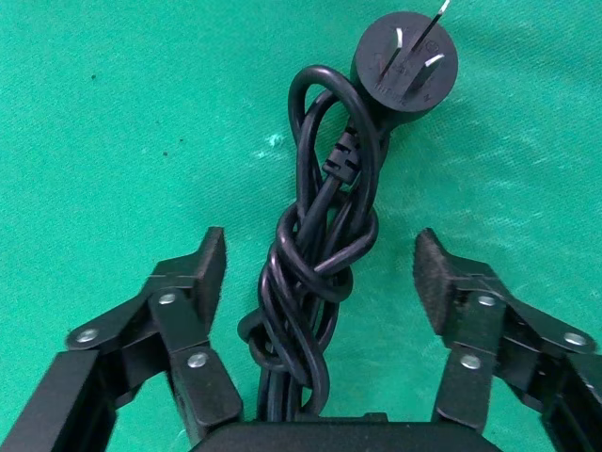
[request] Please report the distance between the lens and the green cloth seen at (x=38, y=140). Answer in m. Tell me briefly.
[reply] In this image, the depth of the green cloth seen at (x=38, y=140) is roughly 0.176 meters.
